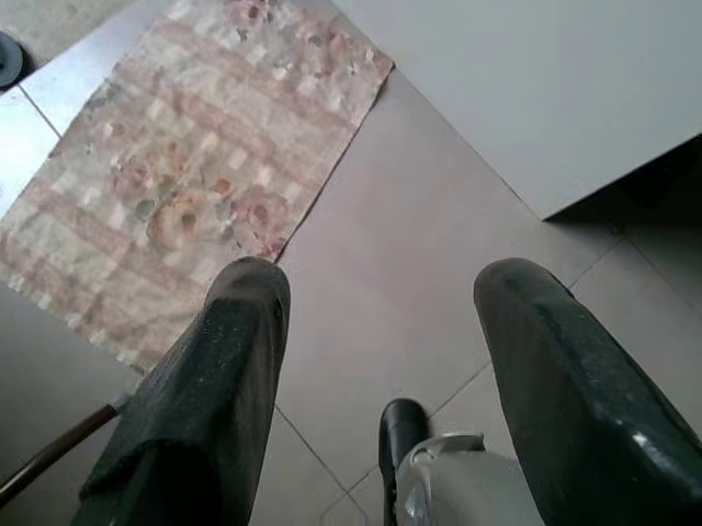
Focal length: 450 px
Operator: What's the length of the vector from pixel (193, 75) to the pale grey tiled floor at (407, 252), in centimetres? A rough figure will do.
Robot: About 44 cm, straight-line.
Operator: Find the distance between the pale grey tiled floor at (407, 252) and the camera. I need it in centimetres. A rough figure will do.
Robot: Its depth is about 68 cm.
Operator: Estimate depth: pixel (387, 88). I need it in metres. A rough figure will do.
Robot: 0.71 m from the camera.
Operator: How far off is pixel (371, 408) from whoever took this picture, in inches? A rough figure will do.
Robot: About 25 in.
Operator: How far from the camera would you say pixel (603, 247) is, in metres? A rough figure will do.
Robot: The camera is 0.69 m from pixel (603, 247).
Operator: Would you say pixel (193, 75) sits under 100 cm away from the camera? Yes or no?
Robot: Yes
